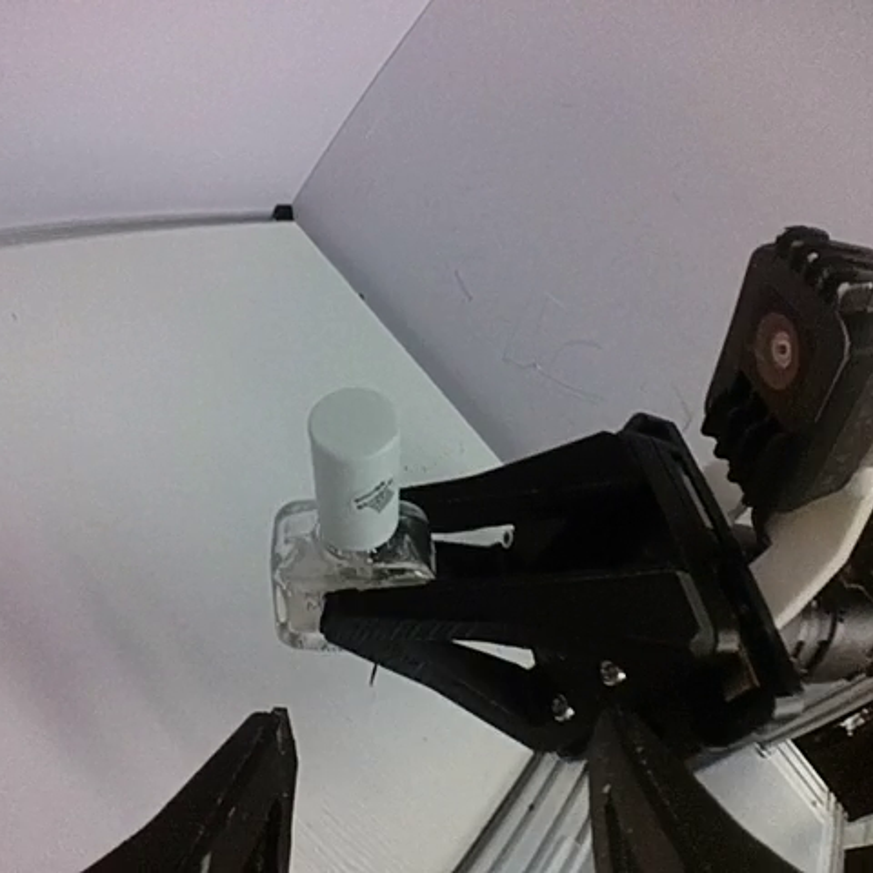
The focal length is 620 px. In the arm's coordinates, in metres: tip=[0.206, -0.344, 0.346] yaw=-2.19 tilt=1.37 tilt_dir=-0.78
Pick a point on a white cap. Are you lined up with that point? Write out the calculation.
White cap: pixel (353, 431)
Spot straight below the gripper: (105, 859)
Gap right in the image ≈ -0.036 m, ignoring height (the point only appears right of the landing spot because of the viewpoint)
Gap up in the image ≈ 0.035 m
Image right, in the arm's axes = (cos(yaw), sin(yaw)) = (cos(-2.19), sin(-2.19)) = (-0.580, -0.814)
Image up, in the arm's axes = (-sin(yaw), cos(yaw)) = (0.814, -0.580)
Move = gap right × image right + gap up × image up = -0.036 × (-0.580, -0.814) + 0.035 × (0.814, -0.580) = (0.049, 0.009) m
New position = tip + move = (0.206, -0.344) + (0.049, 0.009) = (0.255, -0.335) m
Distance to move = √(0.049² + 0.009²) = 0.050 m
Lined up (within 0.02 m)? 0.050 ≥ 0.02, so no
